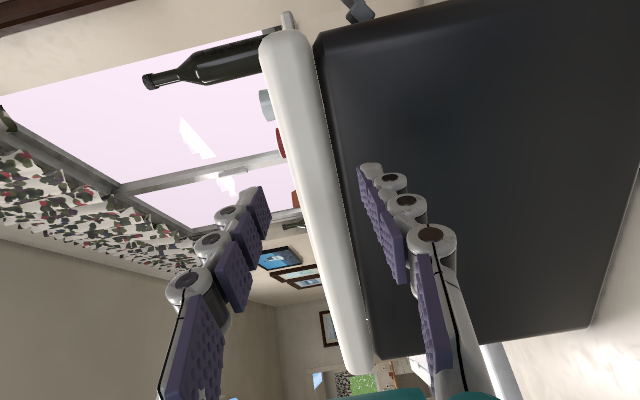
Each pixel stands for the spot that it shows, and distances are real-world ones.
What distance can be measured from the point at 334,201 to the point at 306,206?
22 mm

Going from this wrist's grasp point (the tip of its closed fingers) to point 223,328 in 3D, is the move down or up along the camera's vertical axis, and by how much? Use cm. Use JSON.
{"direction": "down", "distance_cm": 4.2}

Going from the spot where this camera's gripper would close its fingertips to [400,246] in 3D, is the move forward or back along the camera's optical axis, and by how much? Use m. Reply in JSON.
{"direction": "back", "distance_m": 0.053}

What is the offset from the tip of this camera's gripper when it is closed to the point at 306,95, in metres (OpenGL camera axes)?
(-0.005, 0.070, -0.031)

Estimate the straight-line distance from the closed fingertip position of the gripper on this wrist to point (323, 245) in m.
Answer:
0.09

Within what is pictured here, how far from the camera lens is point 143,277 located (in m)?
1.85

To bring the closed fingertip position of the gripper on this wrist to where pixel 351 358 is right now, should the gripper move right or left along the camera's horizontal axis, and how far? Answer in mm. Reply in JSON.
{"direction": "right", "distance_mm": 37}

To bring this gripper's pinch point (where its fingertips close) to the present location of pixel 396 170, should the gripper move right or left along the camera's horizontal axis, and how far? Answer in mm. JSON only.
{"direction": "right", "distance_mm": 60}

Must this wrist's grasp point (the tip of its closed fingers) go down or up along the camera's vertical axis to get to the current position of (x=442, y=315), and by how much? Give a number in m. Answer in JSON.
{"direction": "down", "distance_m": 0.023}

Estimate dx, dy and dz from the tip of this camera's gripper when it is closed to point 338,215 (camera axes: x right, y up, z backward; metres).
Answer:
(0.018, -0.008, -0.073)

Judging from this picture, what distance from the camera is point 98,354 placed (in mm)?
1444

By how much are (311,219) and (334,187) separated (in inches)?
1.24

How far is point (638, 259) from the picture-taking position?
23.2cm

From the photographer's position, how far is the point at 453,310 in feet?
0.22

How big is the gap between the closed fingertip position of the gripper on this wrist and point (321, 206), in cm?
6.7

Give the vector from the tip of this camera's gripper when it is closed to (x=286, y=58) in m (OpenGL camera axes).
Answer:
(-0.016, 0.089, -0.021)

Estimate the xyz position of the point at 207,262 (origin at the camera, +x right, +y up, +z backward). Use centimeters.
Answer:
(-4.2, -2.3, -10.7)

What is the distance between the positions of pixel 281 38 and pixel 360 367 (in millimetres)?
314

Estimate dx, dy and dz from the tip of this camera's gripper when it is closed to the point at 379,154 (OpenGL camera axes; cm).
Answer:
(4.6, 3.7, -5.4)

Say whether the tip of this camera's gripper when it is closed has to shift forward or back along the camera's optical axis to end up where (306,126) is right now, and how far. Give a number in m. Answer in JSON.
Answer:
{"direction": "forward", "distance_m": 0.039}
